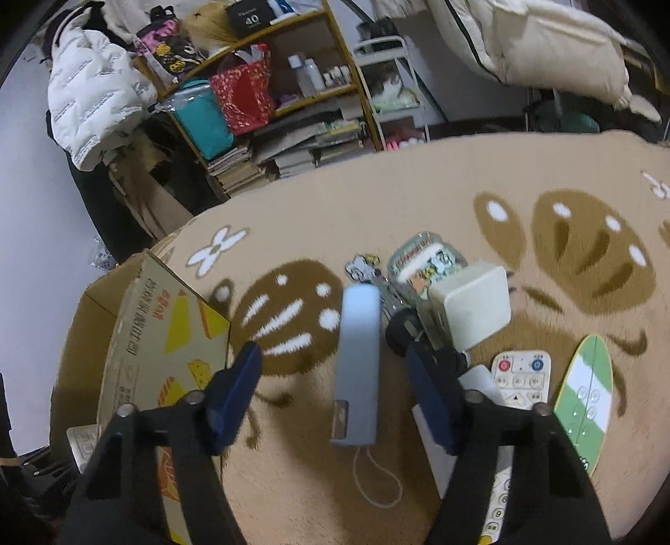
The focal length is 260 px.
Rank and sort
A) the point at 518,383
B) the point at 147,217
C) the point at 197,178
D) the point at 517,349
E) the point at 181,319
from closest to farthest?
the point at 518,383 → the point at 517,349 → the point at 181,319 → the point at 147,217 → the point at 197,178

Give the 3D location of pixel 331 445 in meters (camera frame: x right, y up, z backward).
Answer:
(-0.002, -0.113, -0.149)

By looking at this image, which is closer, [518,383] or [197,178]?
[518,383]

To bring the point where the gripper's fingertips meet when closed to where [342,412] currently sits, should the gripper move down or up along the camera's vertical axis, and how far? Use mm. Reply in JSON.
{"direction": "down", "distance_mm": 44}

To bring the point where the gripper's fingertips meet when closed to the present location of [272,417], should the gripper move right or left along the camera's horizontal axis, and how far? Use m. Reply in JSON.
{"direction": "left", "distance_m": 0.048}

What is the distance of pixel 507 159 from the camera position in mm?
257

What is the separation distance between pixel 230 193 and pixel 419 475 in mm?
1131

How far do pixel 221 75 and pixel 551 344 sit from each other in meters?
1.005

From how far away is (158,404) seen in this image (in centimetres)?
12.8

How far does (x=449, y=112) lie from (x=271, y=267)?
1.276 m

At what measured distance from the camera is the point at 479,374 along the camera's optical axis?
0.121 meters

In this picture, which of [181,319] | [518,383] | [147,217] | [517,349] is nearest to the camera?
[518,383]

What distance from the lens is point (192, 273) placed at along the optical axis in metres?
0.320

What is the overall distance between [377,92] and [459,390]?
40.10 inches

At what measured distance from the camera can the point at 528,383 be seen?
0.115 m

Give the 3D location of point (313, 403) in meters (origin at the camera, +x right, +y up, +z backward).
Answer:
(-0.016, -0.090, -0.171)

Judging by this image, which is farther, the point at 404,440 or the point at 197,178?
the point at 197,178

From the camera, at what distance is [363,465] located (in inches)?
5.28

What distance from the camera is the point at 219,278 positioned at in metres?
0.286

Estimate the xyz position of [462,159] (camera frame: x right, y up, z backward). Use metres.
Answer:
(0.167, 0.157, -0.284)

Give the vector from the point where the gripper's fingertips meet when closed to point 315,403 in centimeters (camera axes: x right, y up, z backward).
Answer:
(-1.5, -5.4, -4.1)

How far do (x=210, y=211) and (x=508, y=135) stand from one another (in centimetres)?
55.1

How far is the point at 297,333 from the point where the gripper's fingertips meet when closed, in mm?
88

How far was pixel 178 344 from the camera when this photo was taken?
0.543 ft

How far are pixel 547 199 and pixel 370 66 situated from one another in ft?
3.011

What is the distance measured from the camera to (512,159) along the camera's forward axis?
254 mm

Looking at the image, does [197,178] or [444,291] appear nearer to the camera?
[444,291]
